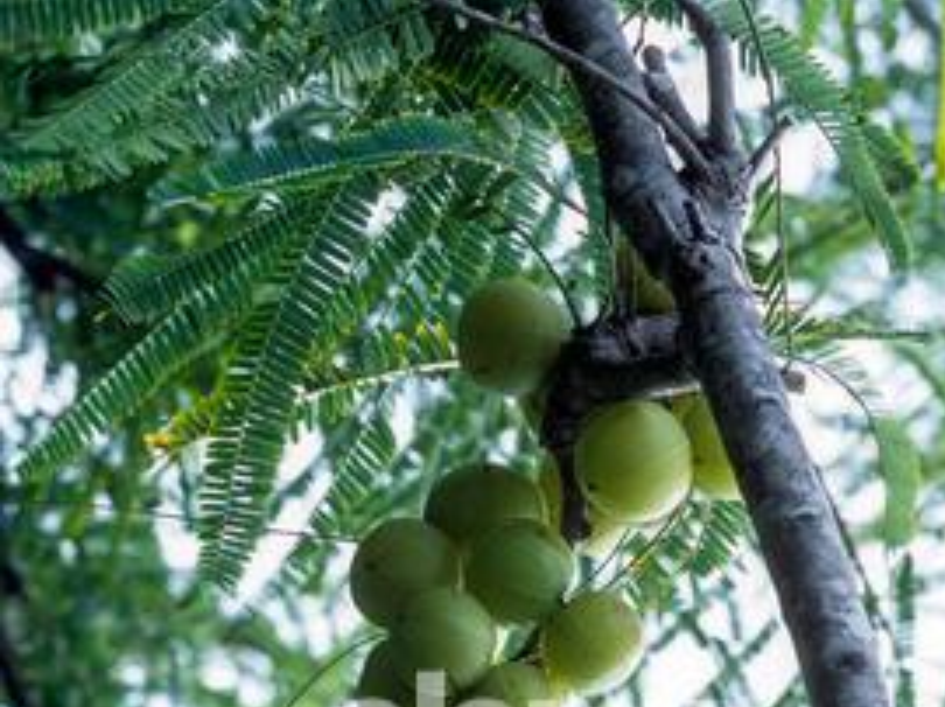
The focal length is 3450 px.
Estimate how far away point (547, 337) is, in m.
1.065
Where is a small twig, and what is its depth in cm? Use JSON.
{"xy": [666, 92], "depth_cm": 105.6}
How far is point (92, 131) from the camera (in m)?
1.069
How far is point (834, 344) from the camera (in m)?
1.148
